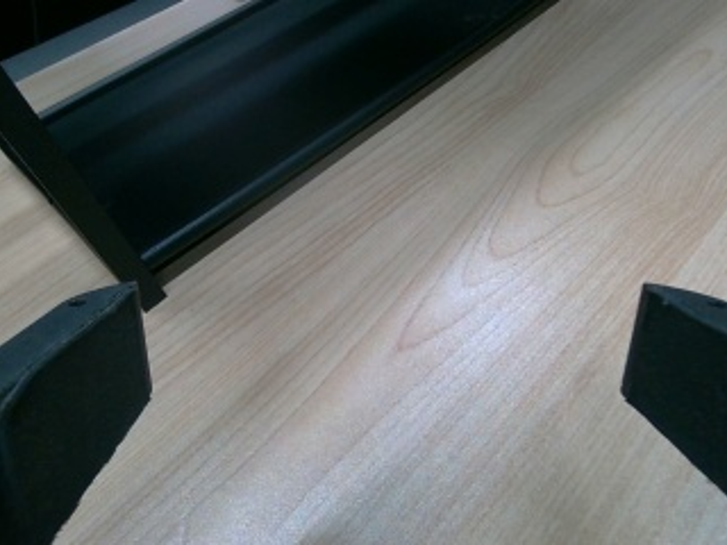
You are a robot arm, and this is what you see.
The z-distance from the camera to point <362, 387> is 5 inches.
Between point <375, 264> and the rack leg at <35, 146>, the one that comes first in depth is the rack leg at <35, 146>.
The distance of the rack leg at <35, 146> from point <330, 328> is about 3 inches.
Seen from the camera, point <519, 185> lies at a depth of 7 inches.
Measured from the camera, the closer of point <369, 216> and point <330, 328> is point <330, 328>.
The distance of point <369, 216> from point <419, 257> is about 1 inch.
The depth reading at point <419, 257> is 6 inches.
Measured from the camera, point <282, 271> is 6 inches away.
